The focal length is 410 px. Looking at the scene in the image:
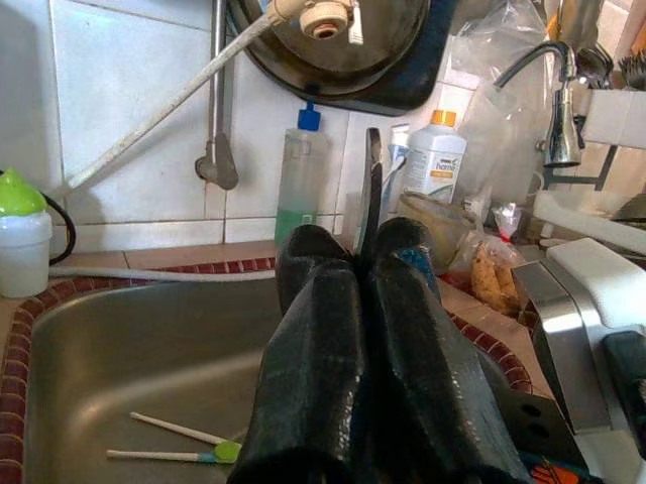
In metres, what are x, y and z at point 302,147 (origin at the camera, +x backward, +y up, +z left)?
(-0.552, 0.127, 0.031)

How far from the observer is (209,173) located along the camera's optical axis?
511 millimetres

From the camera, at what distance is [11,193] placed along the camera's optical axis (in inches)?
14.06

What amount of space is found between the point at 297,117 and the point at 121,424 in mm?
447

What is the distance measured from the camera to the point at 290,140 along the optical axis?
0.56 metres

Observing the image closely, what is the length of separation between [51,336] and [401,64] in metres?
0.56

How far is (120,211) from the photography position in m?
0.50

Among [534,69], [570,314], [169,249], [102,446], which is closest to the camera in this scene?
[570,314]

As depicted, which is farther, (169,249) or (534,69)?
(534,69)

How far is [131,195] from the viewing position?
502 millimetres

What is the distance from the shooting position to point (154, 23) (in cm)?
45.4

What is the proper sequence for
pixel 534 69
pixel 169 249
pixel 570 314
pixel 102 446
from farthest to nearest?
1. pixel 534 69
2. pixel 169 249
3. pixel 102 446
4. pixel 570 314

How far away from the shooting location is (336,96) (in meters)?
0.57

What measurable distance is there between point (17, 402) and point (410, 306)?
32.3 centimetres

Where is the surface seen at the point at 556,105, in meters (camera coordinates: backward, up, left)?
(-0.605, 0.205, -0.348)

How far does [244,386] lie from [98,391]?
17.3 centimetres

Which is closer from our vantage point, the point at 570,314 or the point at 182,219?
the point at 570,314

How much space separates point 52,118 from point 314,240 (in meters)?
0.45

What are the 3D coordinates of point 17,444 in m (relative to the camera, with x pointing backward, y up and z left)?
(-0.251, -0.125, 0.189)

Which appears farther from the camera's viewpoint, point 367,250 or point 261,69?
point 261,69

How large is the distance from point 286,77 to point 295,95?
4.8 centimetres

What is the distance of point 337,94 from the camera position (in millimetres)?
566

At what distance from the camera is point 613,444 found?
0.10 metres
